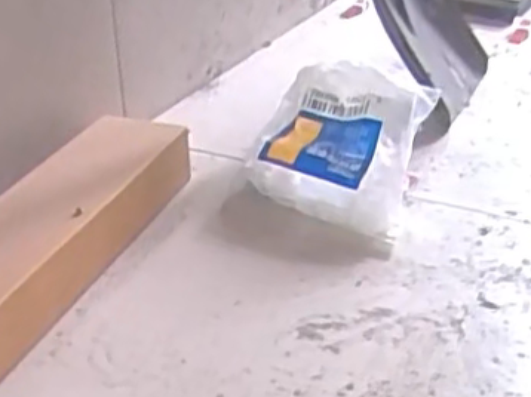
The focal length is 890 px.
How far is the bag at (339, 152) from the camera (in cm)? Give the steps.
Edges: (245, 162), (401, 220)
True size ≈ 18.2 cm
Size in the image = √((401 − 245)² + (220 − 162)²) = 166 px
Distance = focal length × true size / size in the image = 890 × 18.2 / 166 = 97.6 cm
